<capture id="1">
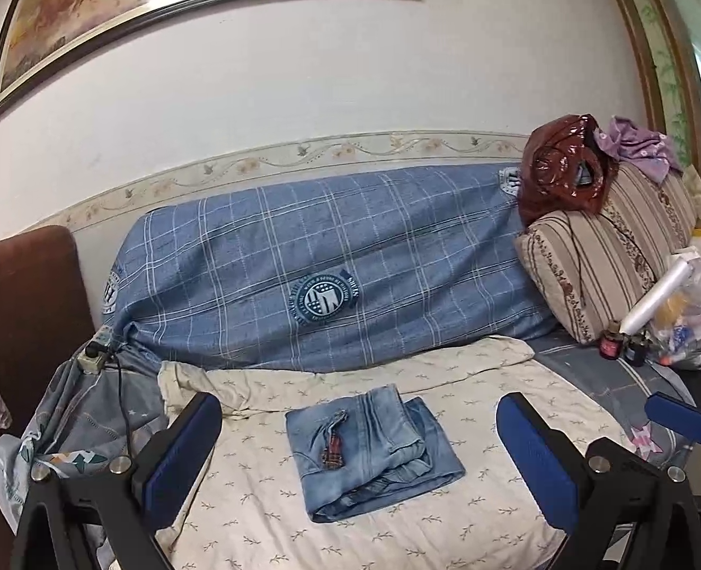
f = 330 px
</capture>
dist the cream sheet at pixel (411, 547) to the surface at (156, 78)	1.350 m
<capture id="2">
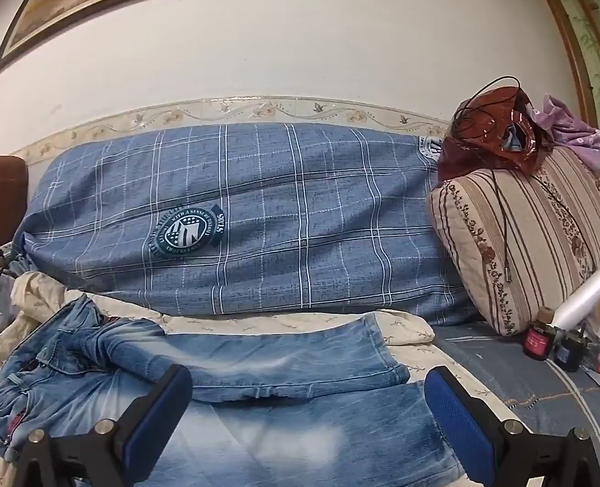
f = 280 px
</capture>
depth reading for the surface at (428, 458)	0.183 m
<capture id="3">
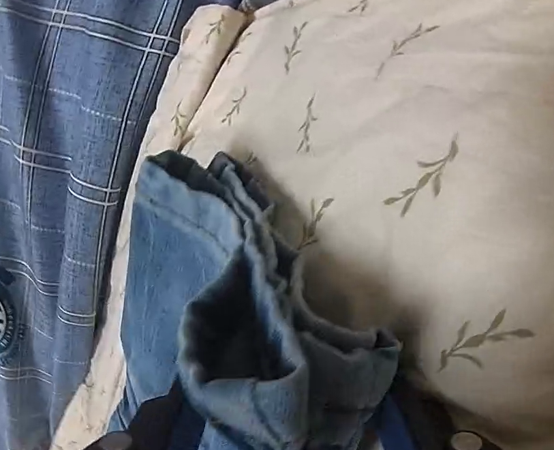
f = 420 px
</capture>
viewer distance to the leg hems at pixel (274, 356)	0.104 m
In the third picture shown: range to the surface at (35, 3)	0.361 m
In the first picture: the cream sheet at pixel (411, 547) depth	0.305 m
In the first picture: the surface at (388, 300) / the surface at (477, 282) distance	0.235 m
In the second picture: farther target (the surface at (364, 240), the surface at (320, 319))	The surface at (364, 240)
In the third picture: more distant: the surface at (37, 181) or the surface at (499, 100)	The surface at (37, 181)
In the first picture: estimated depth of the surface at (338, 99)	0.924 m
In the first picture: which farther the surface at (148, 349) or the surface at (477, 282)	The surface at (477, 282)
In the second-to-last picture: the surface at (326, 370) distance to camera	0.315 m
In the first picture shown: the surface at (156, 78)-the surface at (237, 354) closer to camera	The surface at (237, 354)
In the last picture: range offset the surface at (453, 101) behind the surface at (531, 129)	0.023 m
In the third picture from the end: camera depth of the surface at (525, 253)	0.688 m
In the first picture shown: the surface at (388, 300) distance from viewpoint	0.743 m
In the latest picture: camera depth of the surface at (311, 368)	0.097 m
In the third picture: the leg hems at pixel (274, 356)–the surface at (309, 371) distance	0.012 m
